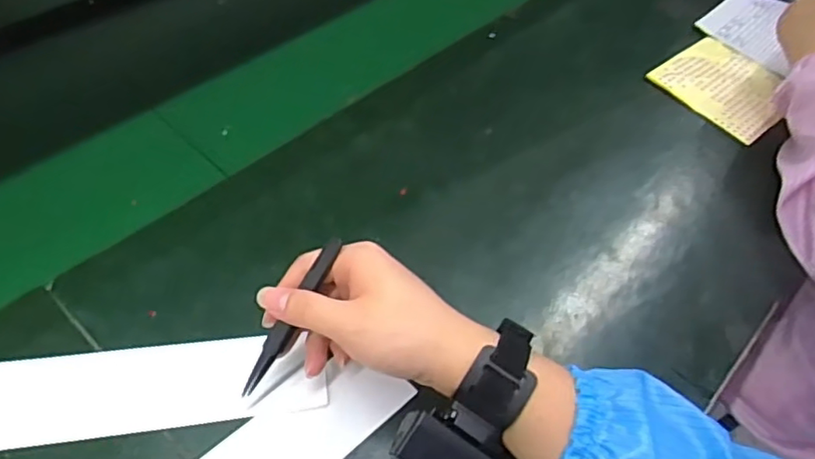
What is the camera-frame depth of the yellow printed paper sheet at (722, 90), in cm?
63.1
